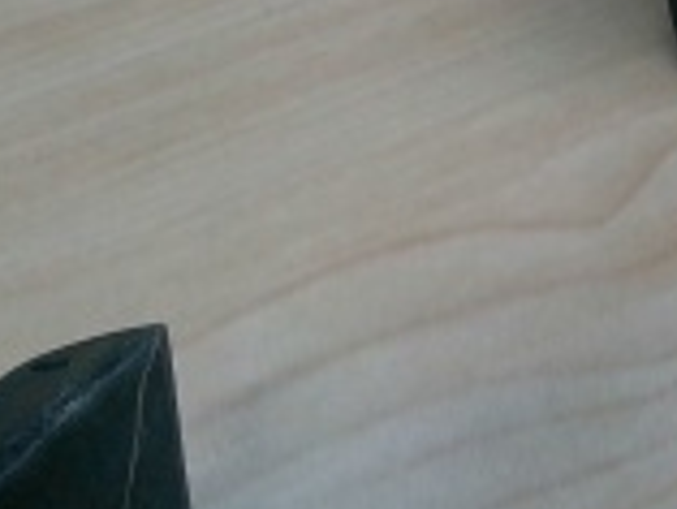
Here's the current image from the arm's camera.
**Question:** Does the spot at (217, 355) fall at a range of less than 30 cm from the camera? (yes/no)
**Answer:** yes

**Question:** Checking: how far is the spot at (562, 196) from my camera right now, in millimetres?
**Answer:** about 144 mm

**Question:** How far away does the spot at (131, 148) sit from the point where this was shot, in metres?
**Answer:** about 0.167 m

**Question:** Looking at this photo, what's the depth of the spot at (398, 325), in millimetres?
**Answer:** about 137 mm

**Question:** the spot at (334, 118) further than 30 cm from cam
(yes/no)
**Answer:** no

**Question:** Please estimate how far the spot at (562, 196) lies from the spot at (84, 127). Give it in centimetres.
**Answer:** about 8.1 cm

